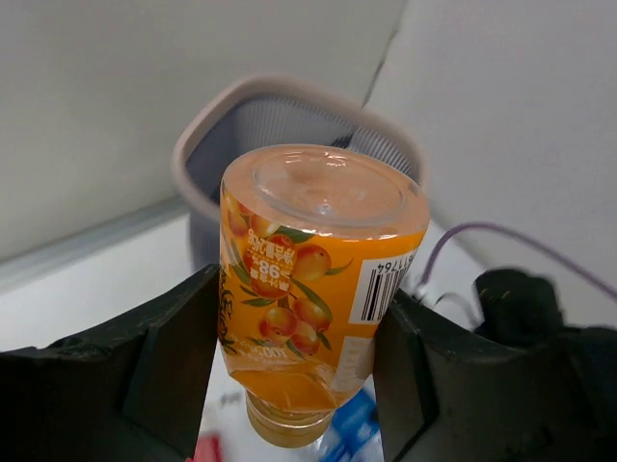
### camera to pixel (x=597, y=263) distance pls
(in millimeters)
Somewhere near 630 millimeters.

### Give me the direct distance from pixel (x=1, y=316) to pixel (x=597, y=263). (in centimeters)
Around 91.2 centimeters.

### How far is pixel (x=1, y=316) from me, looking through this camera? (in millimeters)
It's 507 millimeters away.

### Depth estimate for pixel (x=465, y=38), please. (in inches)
Its depth is about 25.6 inches.

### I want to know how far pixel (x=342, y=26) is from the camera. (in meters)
It's roughly 0.647 meters from the lens.

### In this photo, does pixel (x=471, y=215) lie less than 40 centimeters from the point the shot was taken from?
no

